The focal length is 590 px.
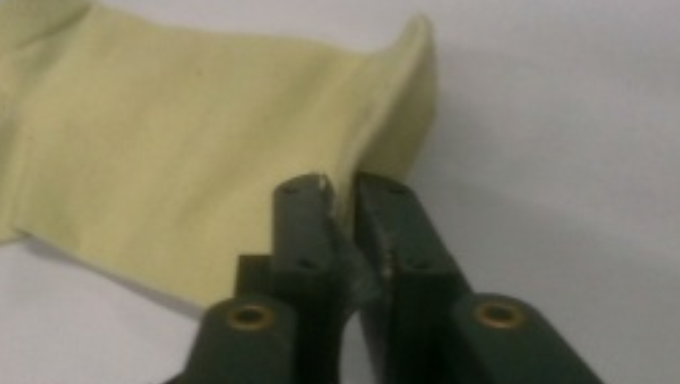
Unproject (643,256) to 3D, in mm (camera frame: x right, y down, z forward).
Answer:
(62, 13, 126)

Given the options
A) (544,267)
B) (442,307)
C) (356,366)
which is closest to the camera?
(442,307)

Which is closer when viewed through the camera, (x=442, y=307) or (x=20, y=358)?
(x=442, y=307)

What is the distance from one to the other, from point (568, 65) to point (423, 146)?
0.041 m

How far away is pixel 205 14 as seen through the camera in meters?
0.178

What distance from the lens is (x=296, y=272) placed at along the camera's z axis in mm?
76

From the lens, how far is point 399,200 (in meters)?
0.097

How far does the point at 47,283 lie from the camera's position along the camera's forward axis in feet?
0.488

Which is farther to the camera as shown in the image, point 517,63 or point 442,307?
point 517,63

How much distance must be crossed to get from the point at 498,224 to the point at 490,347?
74mm

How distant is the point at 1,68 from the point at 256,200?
104mm

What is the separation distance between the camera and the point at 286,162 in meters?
0.142

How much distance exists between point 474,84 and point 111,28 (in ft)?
0.375

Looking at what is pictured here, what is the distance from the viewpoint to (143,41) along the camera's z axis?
176mm

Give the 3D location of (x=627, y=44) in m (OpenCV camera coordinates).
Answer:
(0.069, -0.036, 0.147)

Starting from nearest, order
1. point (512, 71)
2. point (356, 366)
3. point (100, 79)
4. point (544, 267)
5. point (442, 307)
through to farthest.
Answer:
1. point (442, 307)
2. point (356, 366)
3. point (544, 267)
4. point (512, 71)
5. point (100, 79)

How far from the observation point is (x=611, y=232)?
0.423ft

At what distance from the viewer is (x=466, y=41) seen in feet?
0.513

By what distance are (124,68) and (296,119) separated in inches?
2.40

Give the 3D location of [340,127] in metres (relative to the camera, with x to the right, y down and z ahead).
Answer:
(0.000, -0.016, 0.142)

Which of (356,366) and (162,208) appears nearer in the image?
(356,366)

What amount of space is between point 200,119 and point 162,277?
0.046m

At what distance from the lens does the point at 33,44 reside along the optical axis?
0.588ft
